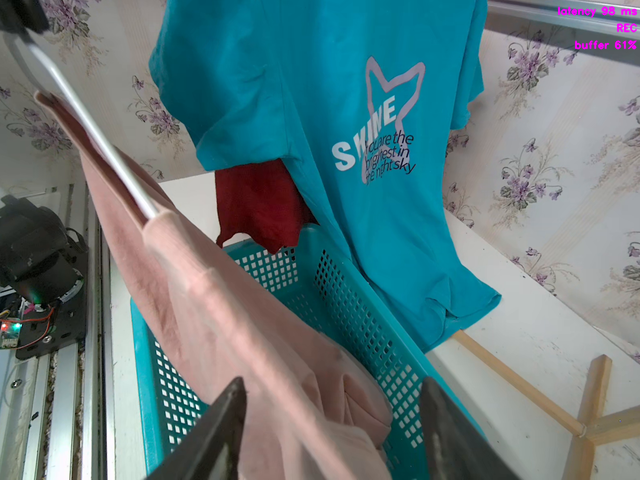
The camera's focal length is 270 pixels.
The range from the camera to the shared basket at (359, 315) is 14.4 inches.
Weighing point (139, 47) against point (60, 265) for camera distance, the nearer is point (60, 265).
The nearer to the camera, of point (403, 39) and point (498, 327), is point (403, 39).
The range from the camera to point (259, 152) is 9.7 inches.
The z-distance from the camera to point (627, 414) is 11.4 inches.
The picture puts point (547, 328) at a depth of 17.7 inches.
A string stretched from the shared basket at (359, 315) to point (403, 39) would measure 13.1 inches.
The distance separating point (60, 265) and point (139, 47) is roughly 16.6 inches.
